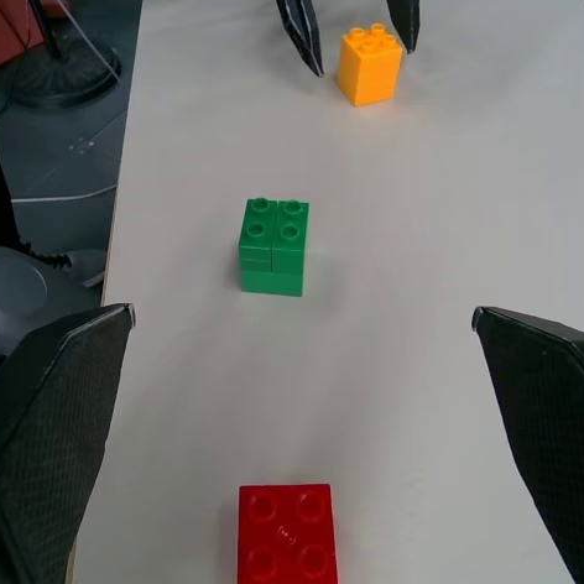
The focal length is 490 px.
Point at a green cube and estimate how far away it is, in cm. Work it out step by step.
Location: (275, 245)
Edges: (268, 293), (276, 200)
Apparent size = √((276 − 268)² + (293 − 200)²) = 93 px
Actual size ≈ 4.6 cm
Depth = focal length × actual size / apparent size = 490 × 4.6 / 93 = 24.2 cm
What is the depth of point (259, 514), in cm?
16.0
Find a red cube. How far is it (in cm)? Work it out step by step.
Location: (286, 535)
Edges: (238, 533), (334, 533)
Apparent size = 334 − 238 = 96 px
Actual size ≈ 3.1 cm
Depth = focal length × actual size / apparent size = 490 × 3.1 / 96 = 15.8 cm
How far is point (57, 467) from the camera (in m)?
0.066
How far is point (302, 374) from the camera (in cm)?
22.5
